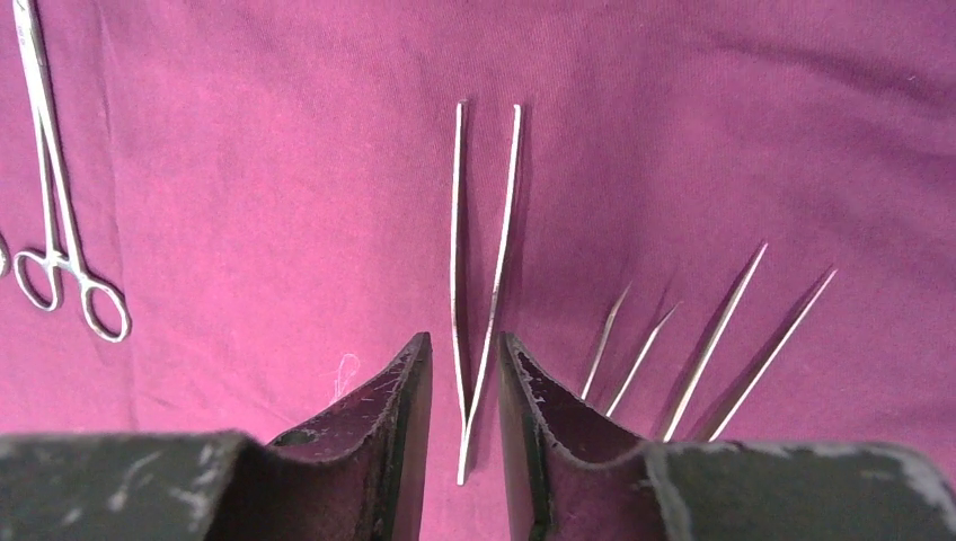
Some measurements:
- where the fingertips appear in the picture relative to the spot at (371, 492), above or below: above
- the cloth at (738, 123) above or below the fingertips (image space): above
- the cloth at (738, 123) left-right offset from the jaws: right: 0.068 m
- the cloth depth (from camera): 0.118 m
